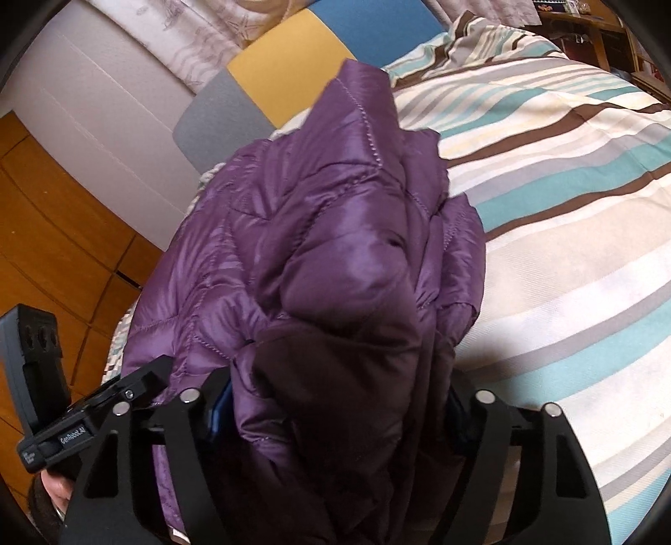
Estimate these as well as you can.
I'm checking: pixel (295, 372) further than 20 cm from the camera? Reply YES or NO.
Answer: NO.
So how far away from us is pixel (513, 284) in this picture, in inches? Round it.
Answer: 4 in.
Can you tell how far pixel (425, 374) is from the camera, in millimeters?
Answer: 84 mm.
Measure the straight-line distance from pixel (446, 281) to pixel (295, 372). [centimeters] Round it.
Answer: 8 cm.
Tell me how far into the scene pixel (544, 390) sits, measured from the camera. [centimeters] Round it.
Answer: 7 cm.
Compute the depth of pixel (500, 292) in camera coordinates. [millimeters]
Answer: 109 mm.
